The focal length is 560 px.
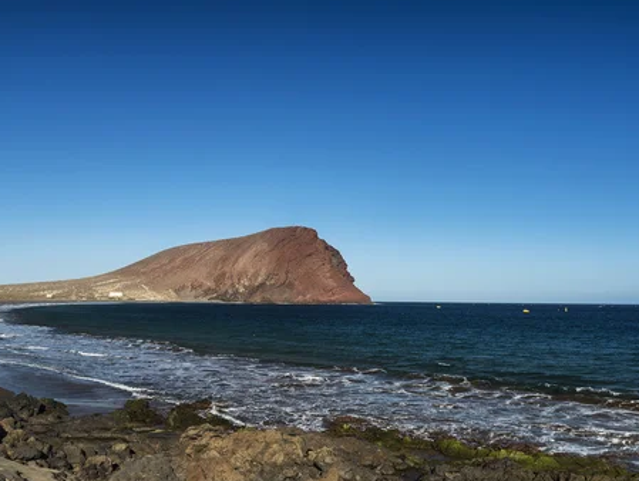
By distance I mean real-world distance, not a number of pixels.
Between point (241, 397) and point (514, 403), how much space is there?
488 inches

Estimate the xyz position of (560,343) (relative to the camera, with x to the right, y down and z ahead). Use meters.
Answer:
(24.84, 10.68, 57.90)

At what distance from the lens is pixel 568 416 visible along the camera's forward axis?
23.0 metres

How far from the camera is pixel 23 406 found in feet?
67.0

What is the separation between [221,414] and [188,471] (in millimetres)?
8853

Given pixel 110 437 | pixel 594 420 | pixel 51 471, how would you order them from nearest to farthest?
pixel 51 471 < pixel 110 437 < pixel 594 420

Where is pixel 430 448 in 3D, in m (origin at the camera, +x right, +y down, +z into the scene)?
(3.44, 6.46, 17.53)

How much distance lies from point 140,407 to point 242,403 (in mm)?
4745

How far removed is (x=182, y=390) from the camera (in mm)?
27476

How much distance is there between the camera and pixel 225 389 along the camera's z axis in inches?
1090

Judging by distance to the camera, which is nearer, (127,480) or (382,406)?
(127,480)

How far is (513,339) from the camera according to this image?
61815 mm

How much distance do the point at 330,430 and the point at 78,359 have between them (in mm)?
26378

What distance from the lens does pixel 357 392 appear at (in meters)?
27.6

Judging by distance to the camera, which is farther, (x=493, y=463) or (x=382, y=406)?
(x=382, y=406)

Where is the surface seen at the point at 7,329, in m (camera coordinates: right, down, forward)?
(-34.73, 9.93, 63.00)

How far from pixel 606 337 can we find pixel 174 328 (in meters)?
52.9

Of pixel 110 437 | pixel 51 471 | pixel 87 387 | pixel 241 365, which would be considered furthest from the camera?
pixel 241 365

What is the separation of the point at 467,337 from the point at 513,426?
43.5 meters

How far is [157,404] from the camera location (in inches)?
931

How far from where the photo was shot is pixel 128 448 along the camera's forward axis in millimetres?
15698

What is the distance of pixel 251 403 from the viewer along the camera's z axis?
24098 millimetres

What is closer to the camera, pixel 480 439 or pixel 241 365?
pixel 480 439
